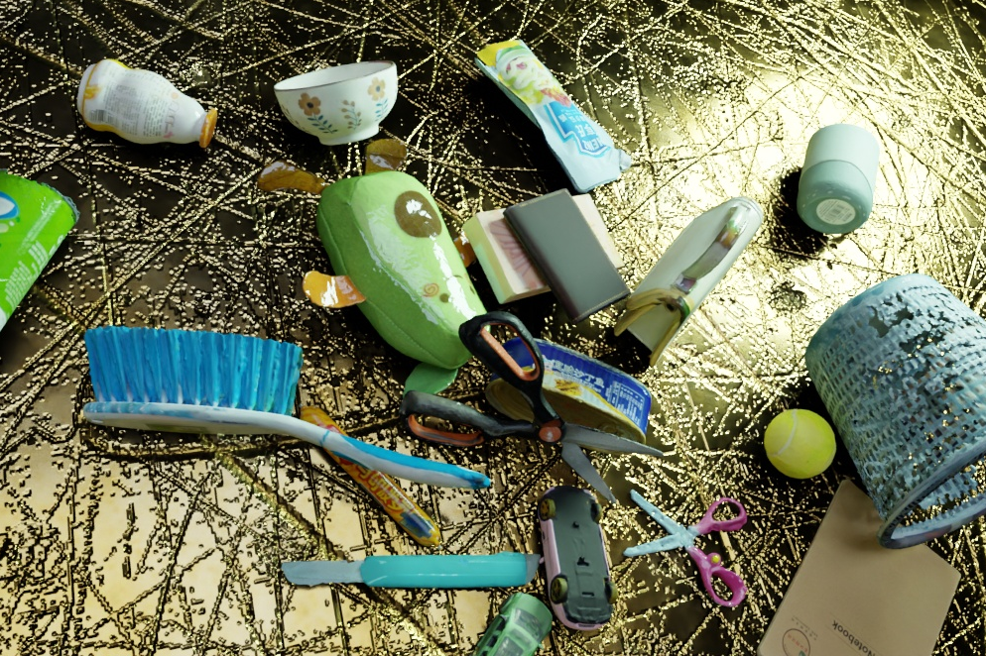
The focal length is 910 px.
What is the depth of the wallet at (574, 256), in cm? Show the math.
Edges: (540, 196), (594, 313)
Physical size ~ 12.0 cm
Size in pixels = sqrt((594 - 540)**2 + (313 - 196)**2) = 129 px
Depth = focal length * physical size / size in pixels = 910 * 12.0 / 129 = 84.7 cm
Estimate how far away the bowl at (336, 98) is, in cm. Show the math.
Edges: (281, 109), (398, 85)
Physical size ~ 11.2 cm
Size in pixels = sqrt((398 - 281)**2 + (109 - 85)**2) = 119 px
Depth = focal length * physical size / size in pixels = 910 * 11.2 / 119 = 85.6 cm
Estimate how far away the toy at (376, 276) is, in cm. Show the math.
Edges: (285, 161), (437, 393)
Physical size ~ 24.2 cm
Size in pixels = sqrt((437 - 285)**2 + (393 - 161)**2) = 277 px
Depth = focal length * physical size / size in pixels = 910 * 24.2 / 277 = 79.5 cm
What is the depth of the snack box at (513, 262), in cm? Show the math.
Edges: (477, 262), (604, 221)
Physical size ~ 12.7 cm
Size in pixels = sqrt((604 - 477)**2 + (262 - 221)**2) = 133 px
Depth = focal length * physical size / size in pixels = 910 * 12.7 / 133 = 86.9 cm
